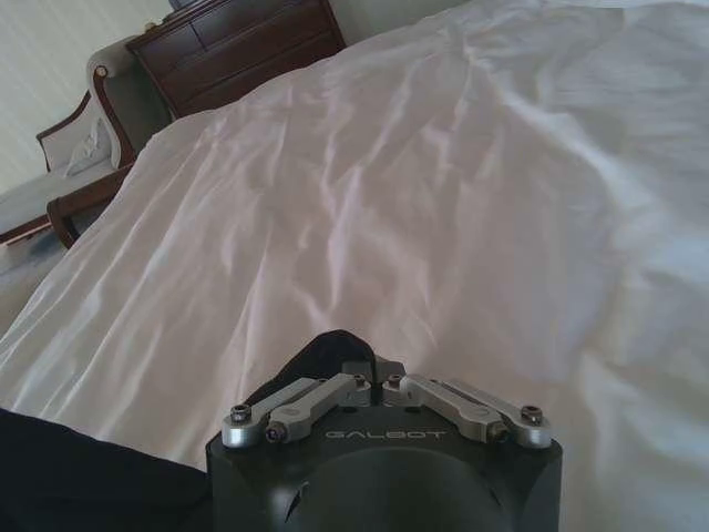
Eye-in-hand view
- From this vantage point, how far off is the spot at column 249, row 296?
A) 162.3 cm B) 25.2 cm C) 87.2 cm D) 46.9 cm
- D) 46.9 cm
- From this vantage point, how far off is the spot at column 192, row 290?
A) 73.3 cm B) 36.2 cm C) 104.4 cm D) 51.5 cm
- D) 51.5 cm
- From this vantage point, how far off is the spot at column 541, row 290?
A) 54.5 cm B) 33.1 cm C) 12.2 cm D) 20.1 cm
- B) 33.1 cm
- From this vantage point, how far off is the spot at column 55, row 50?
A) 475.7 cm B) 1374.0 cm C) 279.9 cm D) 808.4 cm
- C) 279.9 cm
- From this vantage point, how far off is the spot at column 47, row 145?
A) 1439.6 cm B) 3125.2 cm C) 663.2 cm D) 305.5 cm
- D) 305.5 cm
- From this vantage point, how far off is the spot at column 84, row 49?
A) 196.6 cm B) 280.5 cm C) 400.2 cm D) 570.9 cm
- B) 280.5 cm
